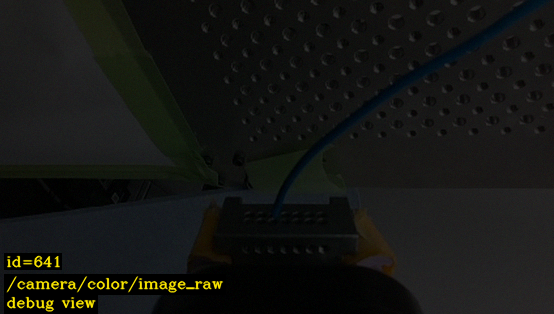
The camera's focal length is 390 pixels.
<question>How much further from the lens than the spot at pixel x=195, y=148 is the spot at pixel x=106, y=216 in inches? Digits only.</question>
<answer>2.5</answer>
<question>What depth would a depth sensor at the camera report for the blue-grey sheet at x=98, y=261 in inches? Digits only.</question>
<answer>18.0</answer>
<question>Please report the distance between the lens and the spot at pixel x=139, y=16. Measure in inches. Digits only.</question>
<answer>9.5</answer>
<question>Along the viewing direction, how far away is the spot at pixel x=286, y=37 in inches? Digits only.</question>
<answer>9.3</answer>
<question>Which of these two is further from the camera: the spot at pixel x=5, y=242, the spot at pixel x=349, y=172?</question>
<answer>spot at pixel x=5, y=242</answer>
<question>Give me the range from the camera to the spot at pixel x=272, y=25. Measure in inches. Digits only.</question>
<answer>9.1</answer>
